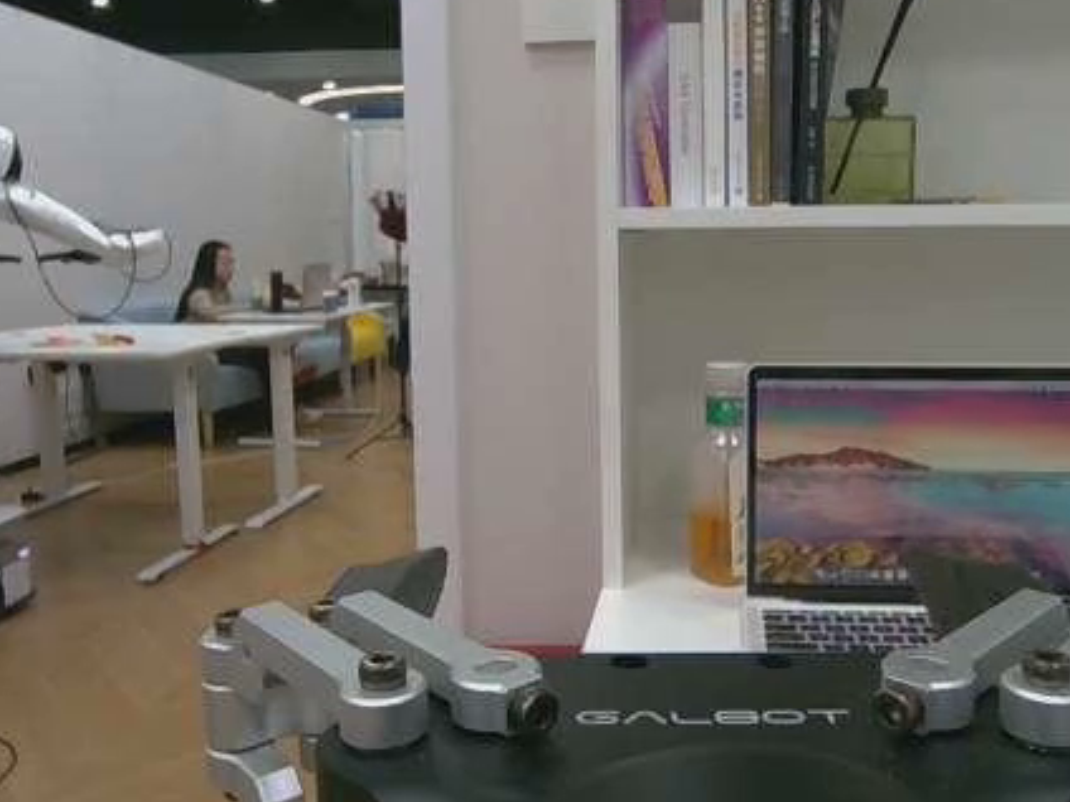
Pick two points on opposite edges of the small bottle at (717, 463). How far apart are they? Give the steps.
Physical size ~ 20.3 cm
Endpoints: (717, 364), (717, 583)
Apparent size = 583 - 364 = 219 px
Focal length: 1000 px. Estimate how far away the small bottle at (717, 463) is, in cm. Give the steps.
Depth = focal length * physical size / apparent size = 1000 * 20.3 / 219 = 92.7 cm
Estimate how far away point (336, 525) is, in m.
3.75
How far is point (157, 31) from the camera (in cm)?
639.9
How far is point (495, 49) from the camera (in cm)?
112.3
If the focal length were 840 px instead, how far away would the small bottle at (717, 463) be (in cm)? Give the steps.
Depth = focal length * physical size / apparent size = 840 * 20.3 / 219 = 77.9 cm
